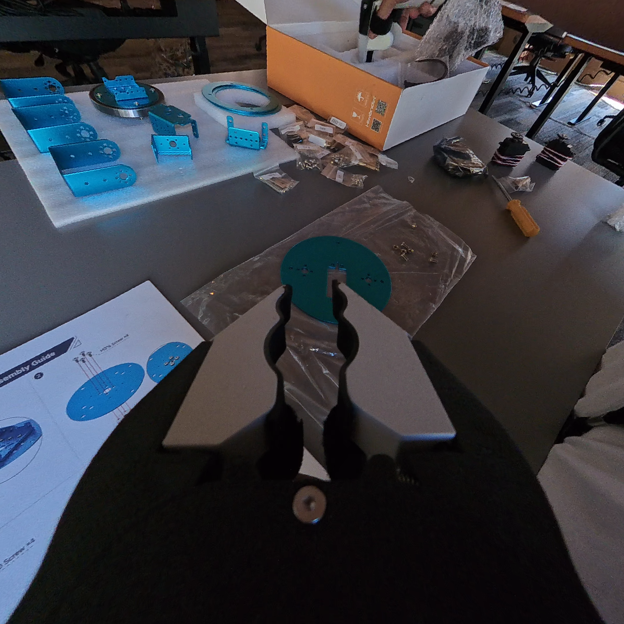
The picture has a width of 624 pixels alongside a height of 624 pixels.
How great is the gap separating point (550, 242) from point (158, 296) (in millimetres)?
502

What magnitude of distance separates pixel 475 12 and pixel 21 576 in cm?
87.4

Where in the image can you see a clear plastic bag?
(396, 225)

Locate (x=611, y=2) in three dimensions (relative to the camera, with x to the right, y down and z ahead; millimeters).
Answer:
(302, -310, 273)

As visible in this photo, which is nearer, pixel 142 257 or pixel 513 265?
pixel 142 257

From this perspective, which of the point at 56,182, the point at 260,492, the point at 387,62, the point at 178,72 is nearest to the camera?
the point at 260,492

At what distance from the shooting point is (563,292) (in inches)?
13.10

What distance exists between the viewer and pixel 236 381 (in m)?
0.079

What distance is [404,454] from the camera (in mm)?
62

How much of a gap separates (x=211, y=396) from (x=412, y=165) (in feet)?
1.630

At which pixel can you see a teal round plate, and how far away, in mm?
[318,253], 310 mm

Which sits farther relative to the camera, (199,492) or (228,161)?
(228,161)

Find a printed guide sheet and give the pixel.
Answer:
(75, 357)

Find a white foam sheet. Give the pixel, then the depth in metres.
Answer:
(136, 196), 0.315 metres

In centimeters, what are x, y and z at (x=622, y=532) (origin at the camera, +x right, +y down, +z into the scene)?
(19.4, 13.8, 16.9)

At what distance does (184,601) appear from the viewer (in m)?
0.040

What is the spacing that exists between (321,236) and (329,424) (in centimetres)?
21.1

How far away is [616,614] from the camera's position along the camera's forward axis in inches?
5.96

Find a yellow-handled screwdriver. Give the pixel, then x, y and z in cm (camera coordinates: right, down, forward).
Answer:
[520, 214], at (30.2, -14.0, 39.3)

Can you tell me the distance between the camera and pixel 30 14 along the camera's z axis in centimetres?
77.6

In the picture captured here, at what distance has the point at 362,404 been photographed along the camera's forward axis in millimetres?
72

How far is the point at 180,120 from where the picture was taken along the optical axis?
37.0 centimetres
